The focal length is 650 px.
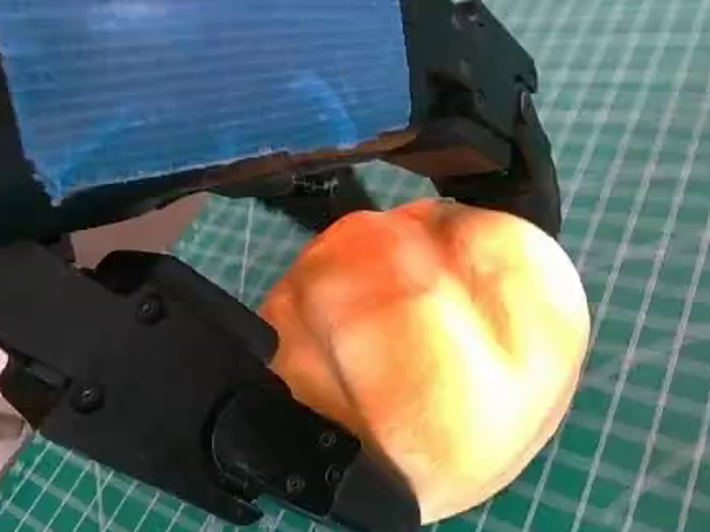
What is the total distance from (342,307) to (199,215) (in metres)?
0.14

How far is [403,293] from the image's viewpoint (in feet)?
0.40

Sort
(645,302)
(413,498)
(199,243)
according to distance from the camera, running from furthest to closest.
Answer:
(199,243) → (645,302) → (413,498)

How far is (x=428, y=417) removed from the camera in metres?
0.11

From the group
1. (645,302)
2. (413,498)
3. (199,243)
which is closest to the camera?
(413,498)

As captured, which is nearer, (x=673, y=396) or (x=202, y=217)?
(x=673, y=396)

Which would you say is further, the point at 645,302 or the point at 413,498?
the point at 645,302

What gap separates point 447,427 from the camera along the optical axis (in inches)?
4.48

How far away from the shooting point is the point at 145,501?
7.07 inches

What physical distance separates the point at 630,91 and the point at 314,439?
0.16 m

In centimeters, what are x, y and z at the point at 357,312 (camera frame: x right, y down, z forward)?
(0.1, 0.9, 12.2)

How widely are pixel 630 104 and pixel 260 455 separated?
16.7cm

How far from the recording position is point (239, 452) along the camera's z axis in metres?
0.09

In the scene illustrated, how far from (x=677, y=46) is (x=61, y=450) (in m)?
0.23

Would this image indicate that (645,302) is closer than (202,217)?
Yes

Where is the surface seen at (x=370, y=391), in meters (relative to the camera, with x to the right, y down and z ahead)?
(0.003, 0.022, 0.115)

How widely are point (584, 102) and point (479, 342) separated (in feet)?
0.40

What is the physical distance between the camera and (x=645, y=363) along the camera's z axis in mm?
148

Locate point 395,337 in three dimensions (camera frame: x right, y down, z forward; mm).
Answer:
(8, 13, 118)

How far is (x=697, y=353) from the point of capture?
0.473 ft

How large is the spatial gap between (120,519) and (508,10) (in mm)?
225

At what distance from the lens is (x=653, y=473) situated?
13.3 cm

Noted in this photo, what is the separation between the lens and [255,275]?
0.722 ft
